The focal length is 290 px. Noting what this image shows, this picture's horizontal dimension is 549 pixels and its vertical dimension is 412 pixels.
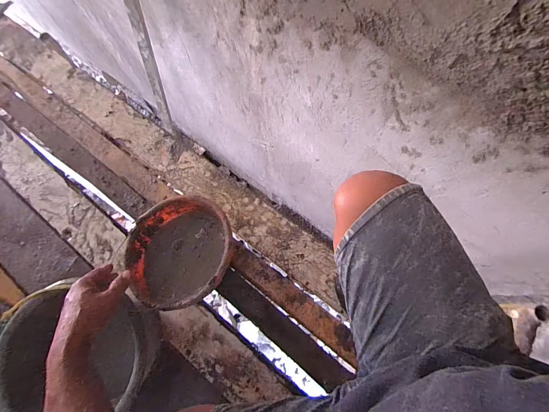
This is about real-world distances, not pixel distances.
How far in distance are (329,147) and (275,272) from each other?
675 mm

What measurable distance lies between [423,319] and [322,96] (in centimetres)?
78.1

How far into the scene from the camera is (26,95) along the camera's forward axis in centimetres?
100.1

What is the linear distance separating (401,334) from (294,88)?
2.910 feet

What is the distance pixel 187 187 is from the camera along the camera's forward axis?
0.84m

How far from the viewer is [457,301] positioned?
14.60 inches

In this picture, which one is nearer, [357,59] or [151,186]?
[357,59]

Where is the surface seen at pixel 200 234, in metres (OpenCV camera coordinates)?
(-0.179, 0.068, 0.700)

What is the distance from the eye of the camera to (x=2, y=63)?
1.07 metres

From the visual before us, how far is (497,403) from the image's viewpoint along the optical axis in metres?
0.21

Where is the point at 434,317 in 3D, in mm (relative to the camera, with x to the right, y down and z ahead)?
(208, 146, 378)

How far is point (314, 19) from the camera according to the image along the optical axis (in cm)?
72.9

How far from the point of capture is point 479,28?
51.2cm

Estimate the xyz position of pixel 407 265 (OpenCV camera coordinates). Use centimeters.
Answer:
(17.2, 7.6, 37.3)

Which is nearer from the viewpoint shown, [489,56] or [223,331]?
[489,56]

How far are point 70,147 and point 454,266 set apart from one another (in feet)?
3.60

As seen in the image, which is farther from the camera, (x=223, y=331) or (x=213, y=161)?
(x=213, y=161)

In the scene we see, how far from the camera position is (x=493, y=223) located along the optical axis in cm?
95.7

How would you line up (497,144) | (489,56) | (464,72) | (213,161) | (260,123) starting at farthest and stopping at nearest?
(213,161)
(260,123)
(497,144)
(464,72)
(489,56)

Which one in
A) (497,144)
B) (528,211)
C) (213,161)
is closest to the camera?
(497,144)

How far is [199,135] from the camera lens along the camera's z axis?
2.52 meters

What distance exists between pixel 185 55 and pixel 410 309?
4.935ft

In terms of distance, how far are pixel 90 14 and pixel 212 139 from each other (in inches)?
42.45
